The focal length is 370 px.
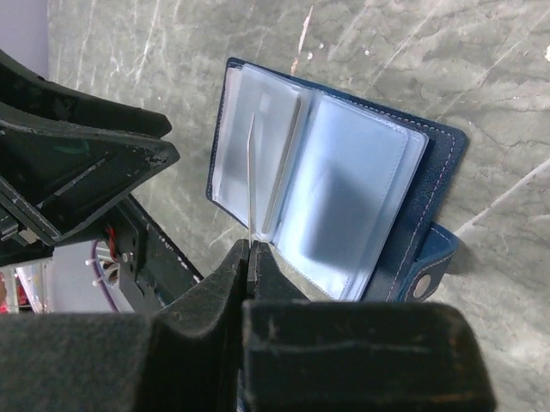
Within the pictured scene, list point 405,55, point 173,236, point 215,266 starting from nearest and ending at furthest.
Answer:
point 405,55 → point 215,266 → point 173,236

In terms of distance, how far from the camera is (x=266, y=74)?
211 mm

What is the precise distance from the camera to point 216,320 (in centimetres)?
6.8

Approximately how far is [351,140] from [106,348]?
0.521 ft

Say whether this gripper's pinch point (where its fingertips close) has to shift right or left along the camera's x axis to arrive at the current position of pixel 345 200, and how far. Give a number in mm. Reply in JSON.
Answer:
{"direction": "right", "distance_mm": 43}

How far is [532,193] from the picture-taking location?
0.139 meters

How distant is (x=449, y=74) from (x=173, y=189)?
246 millimetres

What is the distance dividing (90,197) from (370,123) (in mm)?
154

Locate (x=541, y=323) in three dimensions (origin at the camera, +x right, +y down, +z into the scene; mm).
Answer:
(102, 45, 143)

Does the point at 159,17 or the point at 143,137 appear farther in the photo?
the point at 159,17

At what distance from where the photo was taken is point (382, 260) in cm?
17.9

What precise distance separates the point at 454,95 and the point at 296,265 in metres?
0.118

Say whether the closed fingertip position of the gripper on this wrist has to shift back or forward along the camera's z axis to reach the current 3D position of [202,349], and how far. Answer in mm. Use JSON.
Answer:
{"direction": "back", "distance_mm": 103}

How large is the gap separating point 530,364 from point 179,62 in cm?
29.3

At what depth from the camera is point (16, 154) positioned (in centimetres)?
17.9

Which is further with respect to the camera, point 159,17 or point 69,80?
point 69,80

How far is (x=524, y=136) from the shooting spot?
0.138 metres

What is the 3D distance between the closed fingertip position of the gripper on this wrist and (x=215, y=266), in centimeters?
16.1

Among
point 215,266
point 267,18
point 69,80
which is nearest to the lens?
point 267,18

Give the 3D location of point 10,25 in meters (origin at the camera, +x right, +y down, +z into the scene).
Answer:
(-0.379, -0.260, 0.520)

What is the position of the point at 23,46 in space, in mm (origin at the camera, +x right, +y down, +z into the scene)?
(-375, -238, 542)

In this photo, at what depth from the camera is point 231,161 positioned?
0.247 metres

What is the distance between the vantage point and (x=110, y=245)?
1.437ft

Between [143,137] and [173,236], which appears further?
[173,236]

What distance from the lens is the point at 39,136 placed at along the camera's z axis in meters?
0.179

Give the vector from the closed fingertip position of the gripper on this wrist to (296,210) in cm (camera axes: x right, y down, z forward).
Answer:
(2.1, -1.5, 6.3)
